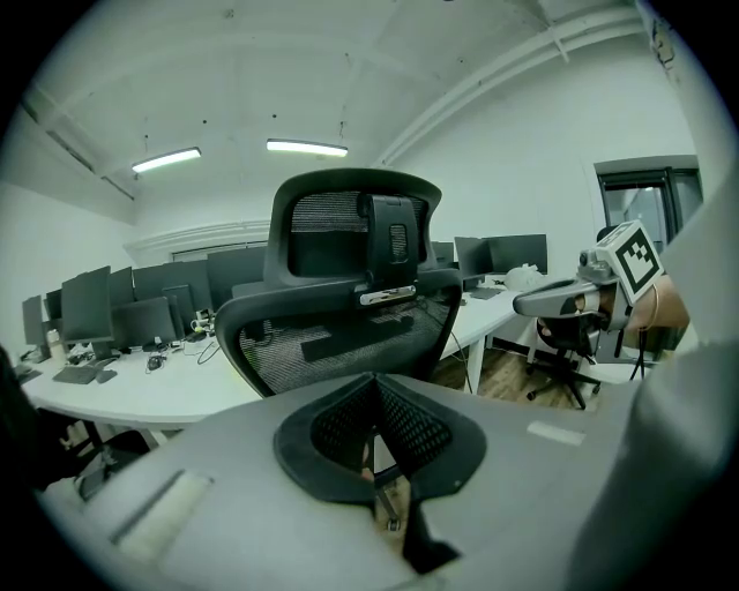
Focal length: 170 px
**Question:** Who's farther from the camera here, the spot at pixel (267, 300) or the spot at pixel (316, 282)? Use a full sentence.
**Answer:** Of the spot at pixel (267, 300) and the spot at pixel (316, 282), the more remote from the camera is the spot at pixel (316, 282).

**Question:** Please compare the spot at pixel (415, 208) and the spot at pixel (303, 199) and say which is nearer to the camera. Use a full sentence.
**Answer:** Of the spot at pixel (415, 208) and the spot at pixel (303, 199), the one in front from the camera's view is the spot at pixel (303, 199).

**Question:** Does the camera see the spot at pixel (409, 165) at a greater distance than the spot at pixel (469, 255)?
**Answer:** Yes.

**Question:** does the spot at pixel (375, 251) sit further than 10 centimeters away from the lens
**Answer:** Yes.

**Question:** What's the as-the-crow-flies distance from the spot at pixel (469, 255) to the spot at pixel (267, 300)? No need to be exact. Use a full sentence.
**Answer:** Between the spot at pixel (469, 255) and the spot at pixel (267, 300), the distance is 137 centimeters.

**Question:** Measure how far the spot at pixel (415, 208) and the spot at pixel (316, 282) are from each other. No need to be exact. Use a full sentence.
**Answer:** The spot at pixel (316, 282) lies at a distance from the spot at pixel (415, 208) of about 21 centimeters.

